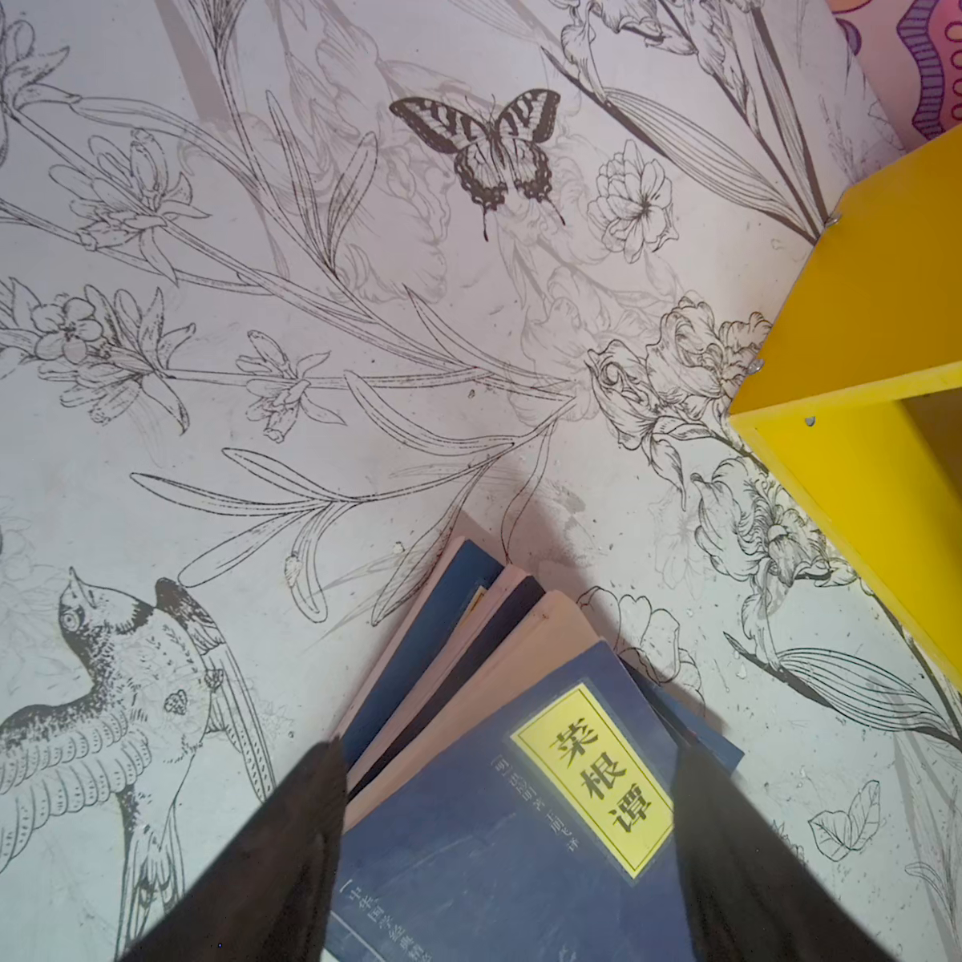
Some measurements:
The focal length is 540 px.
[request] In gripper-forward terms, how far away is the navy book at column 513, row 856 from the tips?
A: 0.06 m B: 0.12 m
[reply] A
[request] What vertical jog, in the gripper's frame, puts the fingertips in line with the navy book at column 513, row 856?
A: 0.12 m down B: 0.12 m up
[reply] A
